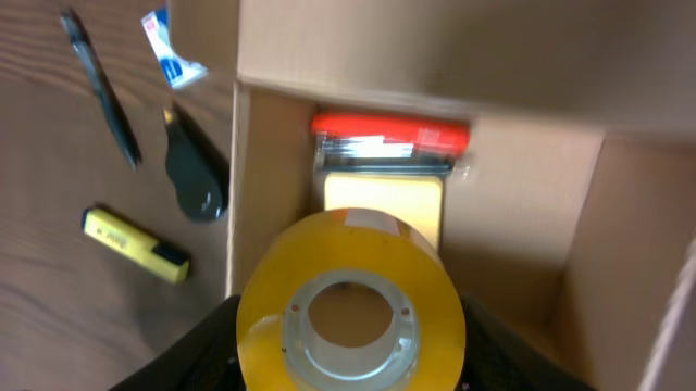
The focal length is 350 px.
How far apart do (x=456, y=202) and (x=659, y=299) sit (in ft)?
0.382

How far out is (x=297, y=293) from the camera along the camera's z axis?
0.075m

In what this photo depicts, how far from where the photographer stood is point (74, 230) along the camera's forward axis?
0.350 m

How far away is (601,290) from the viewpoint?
0.592 ft

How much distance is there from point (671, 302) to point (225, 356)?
0.519 ft

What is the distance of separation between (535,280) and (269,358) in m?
0.214

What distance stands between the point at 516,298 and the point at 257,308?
217mm

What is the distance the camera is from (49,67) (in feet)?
1.045

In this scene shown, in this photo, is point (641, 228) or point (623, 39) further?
point (641, 228)

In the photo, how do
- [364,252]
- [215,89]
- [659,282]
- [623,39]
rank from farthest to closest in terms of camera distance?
[215,89] > [659,282] > [623,39] > [364,252]

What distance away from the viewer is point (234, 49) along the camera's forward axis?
153 mm

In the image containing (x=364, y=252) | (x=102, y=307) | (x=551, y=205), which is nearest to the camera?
(x=364, y=252)

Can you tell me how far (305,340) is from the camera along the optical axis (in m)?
0.078

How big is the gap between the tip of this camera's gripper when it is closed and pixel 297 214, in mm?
163

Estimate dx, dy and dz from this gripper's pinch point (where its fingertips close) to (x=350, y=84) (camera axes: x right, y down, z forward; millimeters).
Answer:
(3, -80, 50)

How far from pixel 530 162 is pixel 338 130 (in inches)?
4.83

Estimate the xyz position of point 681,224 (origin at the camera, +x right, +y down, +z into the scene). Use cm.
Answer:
(12.9, 1.2, 13.4)

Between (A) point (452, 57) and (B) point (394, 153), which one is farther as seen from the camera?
(B) point (394, 153)

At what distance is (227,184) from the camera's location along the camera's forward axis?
27.8 centimetres

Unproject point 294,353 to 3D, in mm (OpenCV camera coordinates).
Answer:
(-11, 34, 76)

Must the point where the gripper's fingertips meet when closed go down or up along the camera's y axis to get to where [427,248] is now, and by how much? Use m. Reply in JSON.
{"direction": "up", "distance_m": 0.023}

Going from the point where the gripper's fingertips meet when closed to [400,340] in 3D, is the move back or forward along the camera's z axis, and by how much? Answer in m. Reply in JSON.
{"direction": "back", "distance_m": 0.018}

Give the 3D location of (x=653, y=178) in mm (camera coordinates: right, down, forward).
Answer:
(138, -7, 157)

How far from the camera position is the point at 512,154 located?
0.729 ft

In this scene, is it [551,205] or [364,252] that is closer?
[364,252]

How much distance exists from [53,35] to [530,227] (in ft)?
1.377

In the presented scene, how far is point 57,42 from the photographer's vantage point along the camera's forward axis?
311 mm
